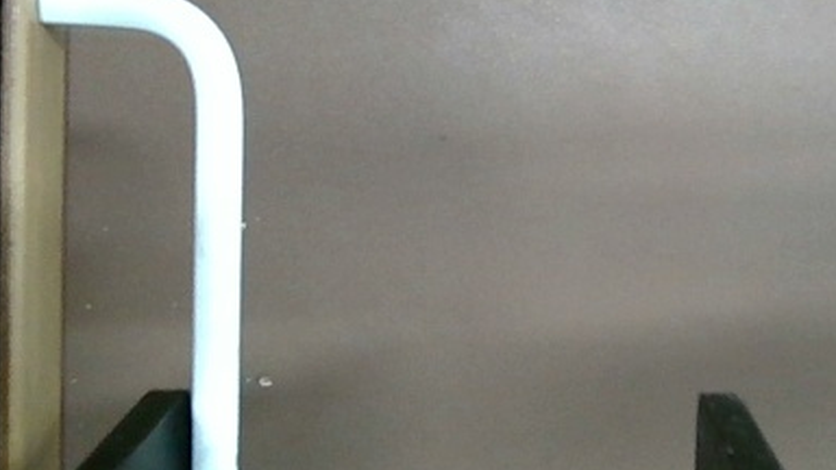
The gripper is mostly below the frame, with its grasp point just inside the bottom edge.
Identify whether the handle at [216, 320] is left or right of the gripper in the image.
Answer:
left
